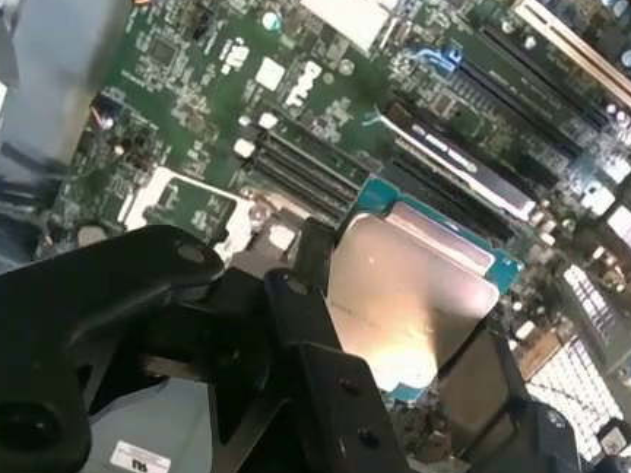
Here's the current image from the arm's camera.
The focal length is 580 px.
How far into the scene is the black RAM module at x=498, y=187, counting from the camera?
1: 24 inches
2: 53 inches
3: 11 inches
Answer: 3
